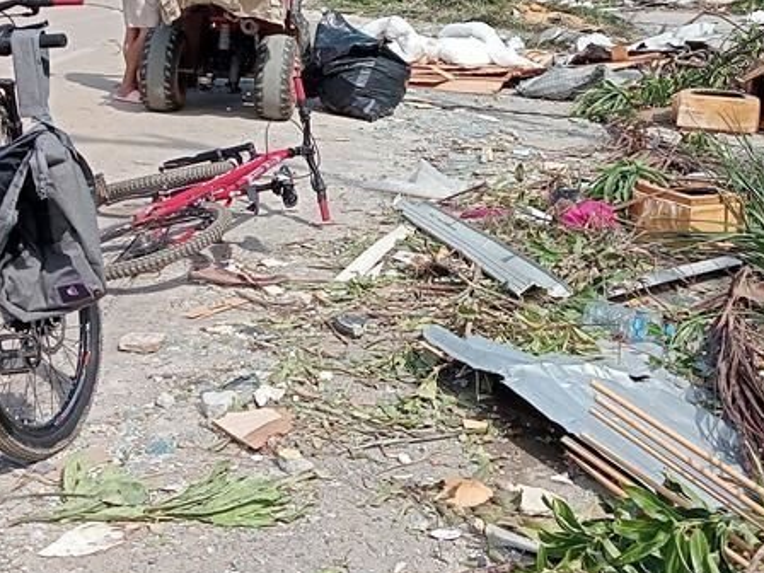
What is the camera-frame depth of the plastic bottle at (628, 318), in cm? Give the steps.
Edges: (583, 312), (672, 335)
Actual size parallel to the image plane ≈ 35.1 cm
Size in the image = √((672 − 583)² + (335 − 312)²) = 92 px
Focal length ≈ 1160 px
Distance = focal length × actual size / size in the image = 1160 × 35.1 / 92 = 442.6 cm
